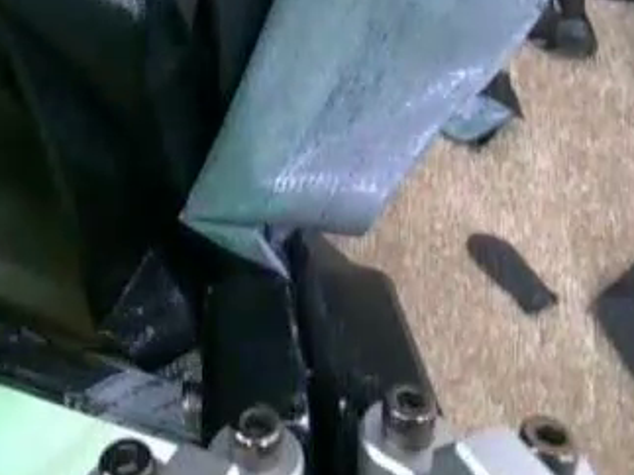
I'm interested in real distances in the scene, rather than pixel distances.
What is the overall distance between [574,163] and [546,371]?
12.8 cm

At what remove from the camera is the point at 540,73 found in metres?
0.490

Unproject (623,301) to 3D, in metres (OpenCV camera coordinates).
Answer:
(0.179, 0.029, 0.412)

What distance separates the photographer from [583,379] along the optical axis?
0.385 m

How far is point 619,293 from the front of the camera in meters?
0.413

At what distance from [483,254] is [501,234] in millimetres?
19

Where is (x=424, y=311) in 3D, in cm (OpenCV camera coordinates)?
(6.1, 3.2, 38.6)

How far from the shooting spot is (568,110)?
47.8 cm

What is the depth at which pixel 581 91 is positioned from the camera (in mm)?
490

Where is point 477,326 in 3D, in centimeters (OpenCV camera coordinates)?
(9.1, 3.9, 38.7)

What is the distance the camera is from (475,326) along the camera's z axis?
38.7 cm

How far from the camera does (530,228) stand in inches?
16.83

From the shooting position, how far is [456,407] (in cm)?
36.1

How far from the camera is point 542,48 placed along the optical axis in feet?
1.647
